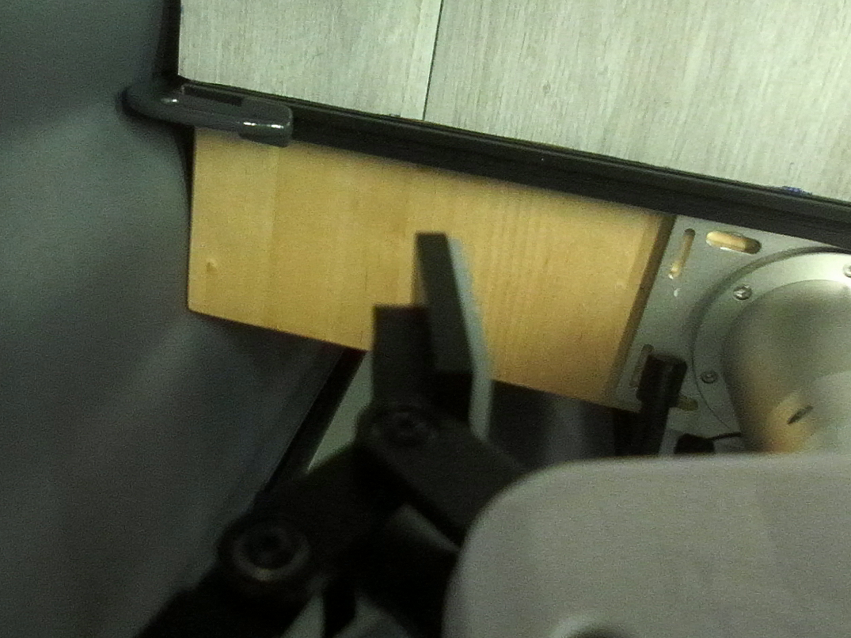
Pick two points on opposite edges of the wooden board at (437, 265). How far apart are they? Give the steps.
Actual span ≈ 28.8 cm
Opposite edges: (193, 211), (636, 309)
Span in pixels = √((636 − 193)² + (309 − 211)²) = 454 px
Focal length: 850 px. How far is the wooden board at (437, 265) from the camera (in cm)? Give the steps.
Distance = focal length × actual span ÷ span in pixels = 850 × 28.8 ÷ 454 = 53.9 cm
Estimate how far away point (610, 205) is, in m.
0.493
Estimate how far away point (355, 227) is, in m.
0.540
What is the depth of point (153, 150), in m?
0.528
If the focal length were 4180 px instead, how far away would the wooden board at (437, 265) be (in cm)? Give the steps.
Distance = focal length × actual span ÷ span in pixels = 4180 × 28.8 ÷ 454 = 265.2 cm
